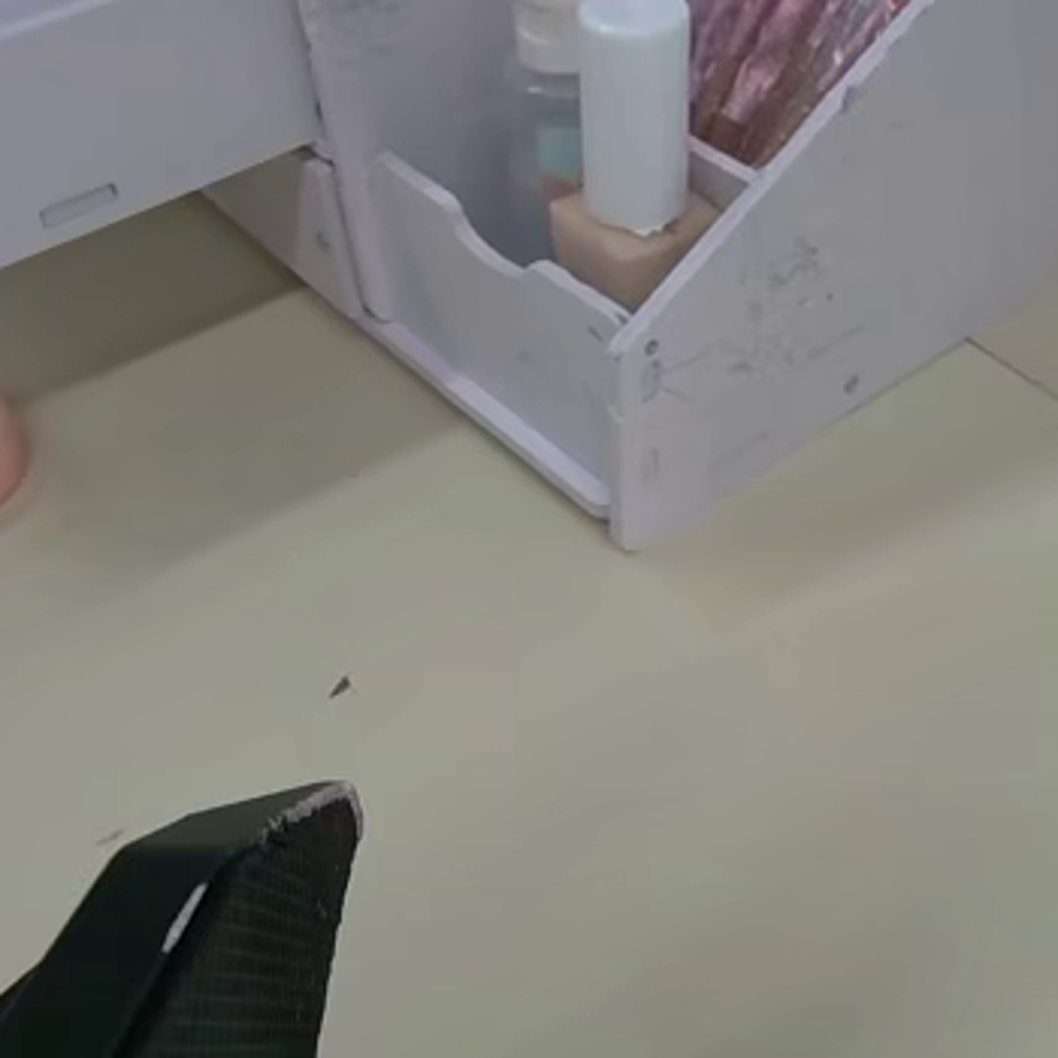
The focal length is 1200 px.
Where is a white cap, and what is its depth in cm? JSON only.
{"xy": [633, 37], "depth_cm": 24.0}
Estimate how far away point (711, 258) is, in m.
0.261
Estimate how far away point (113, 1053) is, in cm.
6.0
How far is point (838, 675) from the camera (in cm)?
28.9
